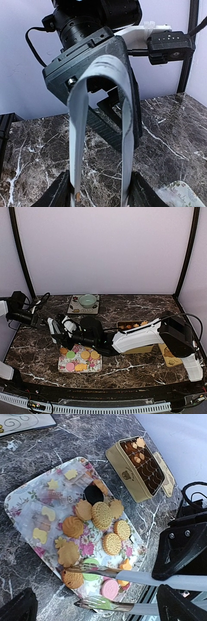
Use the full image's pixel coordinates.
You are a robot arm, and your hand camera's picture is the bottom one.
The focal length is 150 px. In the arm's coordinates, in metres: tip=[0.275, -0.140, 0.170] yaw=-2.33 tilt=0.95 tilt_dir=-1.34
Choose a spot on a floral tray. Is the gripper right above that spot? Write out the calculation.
Floral tray: pixel (25, 500)
Going straight down, the gripper lands at: (37, 578)
Gap right in the image ≈ -0.034 m
Gap up in the image ≈ 0.122 m
Image right, in the arm's axes = (cos(yaw), sin(yaw)) = (cos(-2.33), sin(-2.33)) = (-0.688, -0.725)
Image up, in the arm's axes = (-sin(yaw), cos(yaw)) = (0.725, -0.688)
Move = gap right · image right + gap up · image up = -0.034 · (-0.688, -0.725) + 0.122 · (0.725, -0.688) = (0.112, -0.059) m
Goal = tip + move = (0.275, -0.140) + (0.112, -0.059) = (0.387, -0.199) m
Length of the move = √(0.112² + (-0.059)²) = 0.127 m
Lined up (within 0.02 m)? 0.127 ≥ 0.02, so no
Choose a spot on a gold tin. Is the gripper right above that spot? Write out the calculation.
Gold tin: pixel (121, 467)
Going straight down, the gripper lands at: (37, 578)
Gap right in the image ≈ 0.185 m
Gap up in the image ≈ 0.272 m
Image right, in the arm's axes = (cos(yaw), sin(yaw)) = (cos(-2.33), sin(-2.33)) = (-0.688, -0.725)
Image up, in the arm's axes = (-sin(yaw), cos(yaw)) = (0.725, -0.688)
Move = gap right · image right + gap up · image up = 0.185 · (-0.688, -0.725) + 0.272 · (0.725, -0.688) = (0.070, -0.321) m
Goal = tip + move = (0.275, -0.140) + (0.070, -0.321) = (0.345, -0.461) m
Length of the move = √(0.070² + (-0.321)²) = 0.329 m
Lined up (within 0.02 m)? 0.329 ≥ 0.02, so no
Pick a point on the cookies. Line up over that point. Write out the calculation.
Cookies: pixel (102, 515)
Going straight down, the gripper lands at: (37, 578)
Gap right in the image ≈ 0.110 m
Gap up in the image ≈ 0.119 m
Image right, in the arm's axes = (cos(yaw), sin(yaw)) = (cos(-2.33), sin(-2.33)) = (-0.688, -0.725)
Image up, in the arm's axes = (-sin(yaw), cos(yaw)) = (0.725, -0.688)
Move = gap right · image right + gap up · image up = 0.110 · (-0.688, -0.725) + 0.119 · (0.725, -0.688) = (0.011, -0.162) m
Goal = tip + move = (0.275, -0.140) + (0.011, -0.162) = (0.286, -0.302) m
Length of the move = √(0.011² + (-0.162)²) = 0.162 m
Lined up to begin with (within 0.02 m)? 0.162 ≥ 0.02, so no
